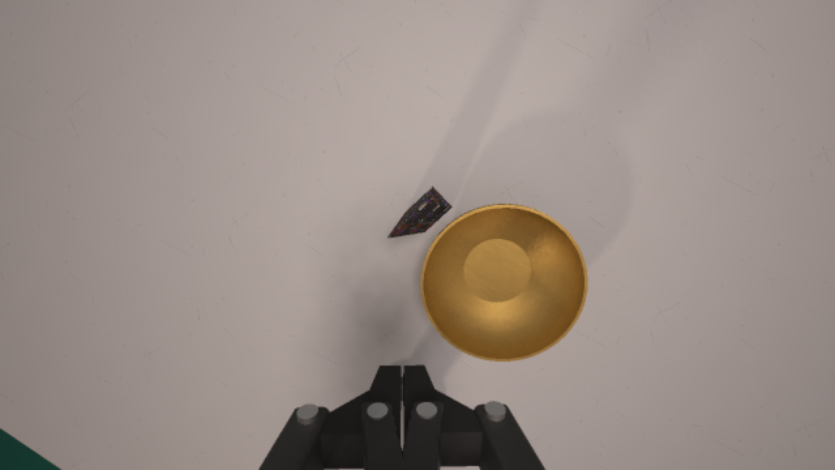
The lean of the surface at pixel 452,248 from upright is 56°.
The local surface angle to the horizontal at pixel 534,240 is 30°.
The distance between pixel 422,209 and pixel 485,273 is 16.8 cm.
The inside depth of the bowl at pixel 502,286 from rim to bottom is 5.3 cm.
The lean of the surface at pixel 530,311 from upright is 57°.
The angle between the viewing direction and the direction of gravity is 13°.
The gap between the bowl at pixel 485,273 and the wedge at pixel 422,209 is 1.5 cm.
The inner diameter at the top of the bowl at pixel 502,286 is 16.5 cm.
